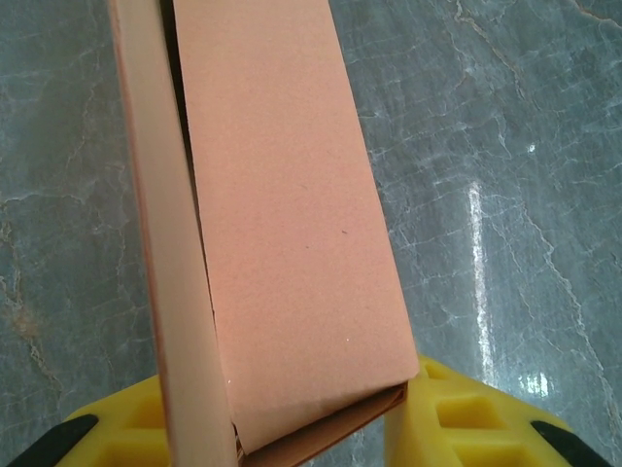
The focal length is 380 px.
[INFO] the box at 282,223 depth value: 0.077 meters
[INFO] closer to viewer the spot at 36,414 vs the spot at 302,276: the spot at 302,276
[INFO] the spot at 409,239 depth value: 0.189 meters
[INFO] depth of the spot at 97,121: 0.199 meters
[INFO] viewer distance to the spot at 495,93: 0.208 meters
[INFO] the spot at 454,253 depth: 0.188 meters
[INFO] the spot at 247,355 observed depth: 0.072 meters
